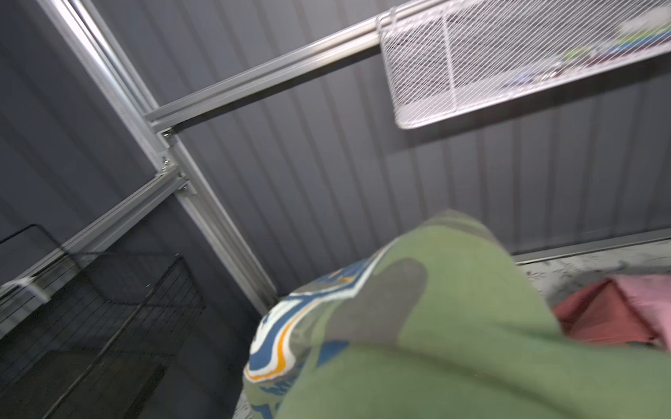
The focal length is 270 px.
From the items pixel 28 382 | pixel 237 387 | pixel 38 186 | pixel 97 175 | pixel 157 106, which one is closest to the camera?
pixel 28 382

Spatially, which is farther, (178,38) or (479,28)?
(178,38)

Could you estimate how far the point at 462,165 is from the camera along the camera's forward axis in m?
0.478

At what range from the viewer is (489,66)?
0.348 m

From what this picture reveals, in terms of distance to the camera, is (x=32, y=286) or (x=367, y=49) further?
(x=367, y=49)

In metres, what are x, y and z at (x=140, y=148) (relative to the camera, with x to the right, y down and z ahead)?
(-0.341, -0.100, 0.479)

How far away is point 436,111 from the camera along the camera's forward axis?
324 mm

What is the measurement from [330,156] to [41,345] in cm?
43.5

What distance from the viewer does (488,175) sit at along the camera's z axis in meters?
0.482

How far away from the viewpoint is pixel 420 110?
33.1cm

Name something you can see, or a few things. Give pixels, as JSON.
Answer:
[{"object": "cloth", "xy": [457, 341]}]

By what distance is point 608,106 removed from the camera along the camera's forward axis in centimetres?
40.1

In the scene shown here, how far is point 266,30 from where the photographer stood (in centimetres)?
40.5

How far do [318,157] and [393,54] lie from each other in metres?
0.227

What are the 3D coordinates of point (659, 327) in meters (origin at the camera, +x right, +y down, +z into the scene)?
(0.353, 0.120, 0.281)

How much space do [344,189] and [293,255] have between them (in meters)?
0.213

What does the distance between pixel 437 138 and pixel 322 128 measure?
200mm

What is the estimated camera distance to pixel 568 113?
412mm
